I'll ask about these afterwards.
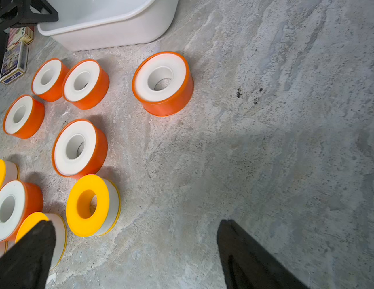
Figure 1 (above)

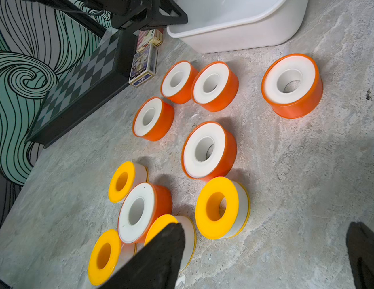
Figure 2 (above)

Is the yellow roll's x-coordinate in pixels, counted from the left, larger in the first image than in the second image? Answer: no
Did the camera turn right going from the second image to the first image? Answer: yes
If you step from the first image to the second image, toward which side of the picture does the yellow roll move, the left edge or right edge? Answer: right edge
